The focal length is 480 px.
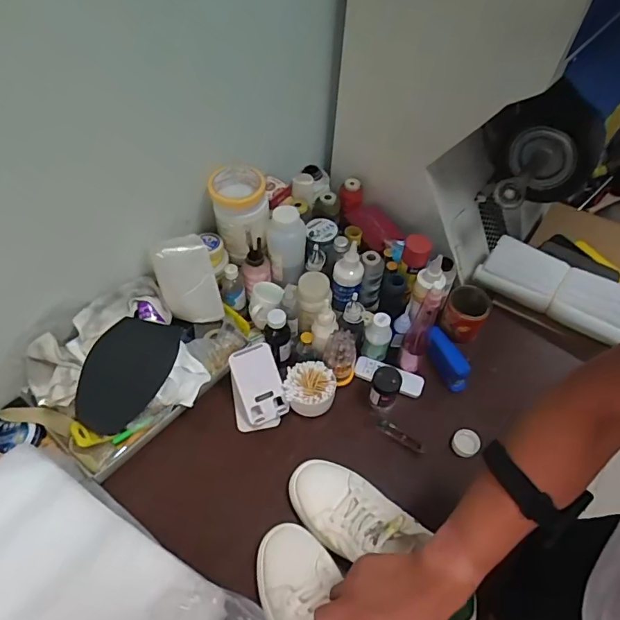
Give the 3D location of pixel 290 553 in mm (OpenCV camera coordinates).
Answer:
(-26, 321, 632)

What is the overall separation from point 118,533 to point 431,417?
1.668 feet

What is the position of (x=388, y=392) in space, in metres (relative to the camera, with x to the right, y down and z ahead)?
(0.124, 0.131, 0.763)

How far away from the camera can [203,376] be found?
0.798 m

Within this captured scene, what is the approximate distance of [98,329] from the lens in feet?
2.507

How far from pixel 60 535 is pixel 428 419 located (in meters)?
0.570

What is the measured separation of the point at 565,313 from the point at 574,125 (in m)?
0.372

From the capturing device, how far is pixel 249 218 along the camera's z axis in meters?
0.846

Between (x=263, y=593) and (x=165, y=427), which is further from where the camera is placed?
(x=165, y=427)

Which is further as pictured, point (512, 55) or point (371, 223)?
point (371, 223)

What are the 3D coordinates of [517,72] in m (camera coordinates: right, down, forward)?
(0.308, -0.353, 0.714)

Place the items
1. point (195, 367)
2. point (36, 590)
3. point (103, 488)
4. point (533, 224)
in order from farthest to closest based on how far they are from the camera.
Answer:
point (533, 224) > point (195, 367) > point (103, 488) > point (36, 590)

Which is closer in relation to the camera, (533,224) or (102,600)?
(102,600)

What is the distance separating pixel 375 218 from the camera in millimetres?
1021

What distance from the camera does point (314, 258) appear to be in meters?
0.883

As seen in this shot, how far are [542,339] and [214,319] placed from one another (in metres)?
0.616

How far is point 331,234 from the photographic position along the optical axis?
914 mm

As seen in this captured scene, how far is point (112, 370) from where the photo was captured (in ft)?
2.641

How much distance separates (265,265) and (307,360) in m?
0.198

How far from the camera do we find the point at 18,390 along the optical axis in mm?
759

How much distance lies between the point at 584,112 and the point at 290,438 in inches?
32.31

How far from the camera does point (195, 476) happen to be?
745mm

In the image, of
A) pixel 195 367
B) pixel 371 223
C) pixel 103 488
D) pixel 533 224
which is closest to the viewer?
pixel 103 488
